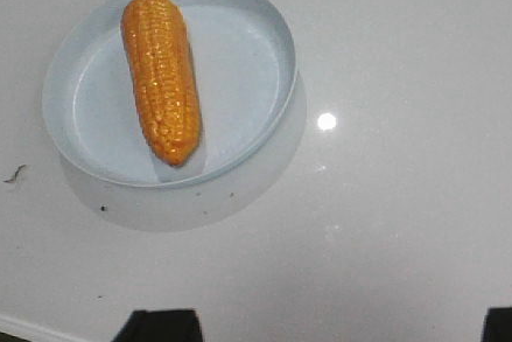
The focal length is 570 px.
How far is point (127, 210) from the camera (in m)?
0.39
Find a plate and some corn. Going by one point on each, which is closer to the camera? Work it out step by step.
Plate: at (240, 35), depth ≈ 44.6 cm
Corn: at (154, 30), depth ≈ 39.8 cm
Depths: 39.8 < 44.6
Answer: corn
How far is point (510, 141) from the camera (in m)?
0.39
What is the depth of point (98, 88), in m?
0.44
